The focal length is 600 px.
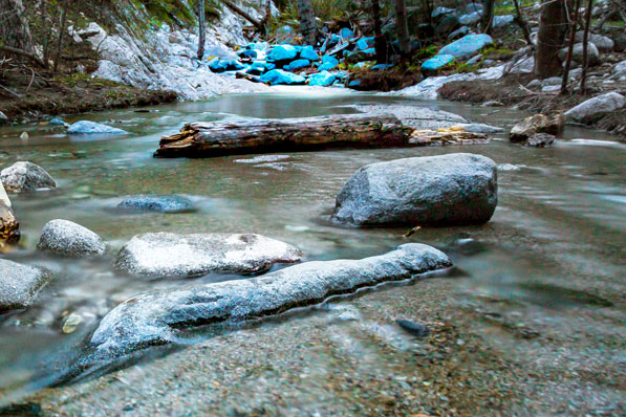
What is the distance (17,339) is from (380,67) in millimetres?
15004

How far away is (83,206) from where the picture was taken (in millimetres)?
3475

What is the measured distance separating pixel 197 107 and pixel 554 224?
7.90 m

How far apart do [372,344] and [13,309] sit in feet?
4.17

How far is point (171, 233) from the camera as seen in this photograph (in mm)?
2738

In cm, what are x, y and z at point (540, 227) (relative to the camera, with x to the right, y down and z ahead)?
(112, 13, 338)

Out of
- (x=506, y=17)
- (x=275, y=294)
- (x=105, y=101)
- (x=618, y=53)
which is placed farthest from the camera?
(x=506, y=17)

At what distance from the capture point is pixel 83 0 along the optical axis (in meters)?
12.3

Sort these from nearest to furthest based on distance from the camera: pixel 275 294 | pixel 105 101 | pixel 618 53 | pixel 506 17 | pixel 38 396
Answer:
pixel 38 396
pixel 275 294
pixel 105 101
pixel 618 53
pixel 506 17

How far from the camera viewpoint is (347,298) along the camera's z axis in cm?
225

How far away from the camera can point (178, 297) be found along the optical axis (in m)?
1.98

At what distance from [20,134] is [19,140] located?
43 cm

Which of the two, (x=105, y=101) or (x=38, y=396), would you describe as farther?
(x=105, y=101)

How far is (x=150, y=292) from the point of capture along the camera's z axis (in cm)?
214

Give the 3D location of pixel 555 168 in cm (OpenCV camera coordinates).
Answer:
(177, -26, 511)

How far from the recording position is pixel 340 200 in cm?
342

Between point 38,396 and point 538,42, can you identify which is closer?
point 38,396

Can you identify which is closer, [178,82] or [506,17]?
[178,82]

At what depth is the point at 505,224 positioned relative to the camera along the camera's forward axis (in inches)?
134

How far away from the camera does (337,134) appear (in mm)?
5902

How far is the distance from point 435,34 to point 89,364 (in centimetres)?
1658

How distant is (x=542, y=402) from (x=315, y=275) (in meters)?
0.89

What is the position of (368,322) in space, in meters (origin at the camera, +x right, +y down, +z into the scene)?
(0.17, 0.39, 2.05)
